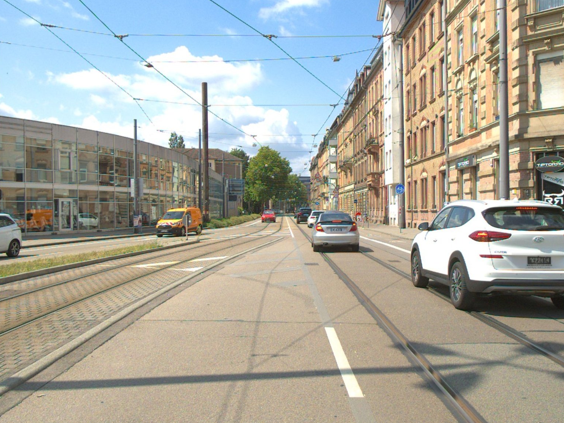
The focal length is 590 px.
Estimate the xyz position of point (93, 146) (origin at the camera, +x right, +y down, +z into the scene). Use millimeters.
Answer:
(-14005, -4601, 44290)

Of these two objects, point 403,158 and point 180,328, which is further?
point 403,158

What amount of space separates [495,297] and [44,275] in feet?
34.1

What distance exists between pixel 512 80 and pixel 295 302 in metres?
18.2

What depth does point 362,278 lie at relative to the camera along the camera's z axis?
13051mm

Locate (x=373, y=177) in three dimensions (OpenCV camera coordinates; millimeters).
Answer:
(9097, -3259, 58867)

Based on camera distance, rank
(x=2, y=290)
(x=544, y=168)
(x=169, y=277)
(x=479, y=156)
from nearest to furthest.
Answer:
(x=2, y=290), (x=169, y=277), (x=544, y=168), (x=479, y=156)

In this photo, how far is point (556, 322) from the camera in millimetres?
8019

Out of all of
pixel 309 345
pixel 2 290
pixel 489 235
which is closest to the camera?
pixel 309 345

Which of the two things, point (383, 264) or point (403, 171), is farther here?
point (403, 171)

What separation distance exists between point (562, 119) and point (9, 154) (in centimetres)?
3211

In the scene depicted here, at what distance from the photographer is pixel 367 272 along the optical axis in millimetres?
14224

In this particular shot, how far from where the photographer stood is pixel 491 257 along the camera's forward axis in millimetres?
8362

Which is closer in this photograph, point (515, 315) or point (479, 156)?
point (515, 315)

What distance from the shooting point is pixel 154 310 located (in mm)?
8899

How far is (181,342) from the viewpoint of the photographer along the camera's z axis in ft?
22.8

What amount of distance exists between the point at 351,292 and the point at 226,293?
7.56ft

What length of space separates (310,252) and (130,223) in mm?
30745

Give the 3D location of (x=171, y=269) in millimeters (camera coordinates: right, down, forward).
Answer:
(-2821, 1414, 15255)

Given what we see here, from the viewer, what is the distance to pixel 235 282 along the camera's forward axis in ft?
40.1

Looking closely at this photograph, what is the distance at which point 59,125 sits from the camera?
40706 millimetres

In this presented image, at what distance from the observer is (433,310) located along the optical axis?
29.0 ft

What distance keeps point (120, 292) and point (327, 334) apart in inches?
205
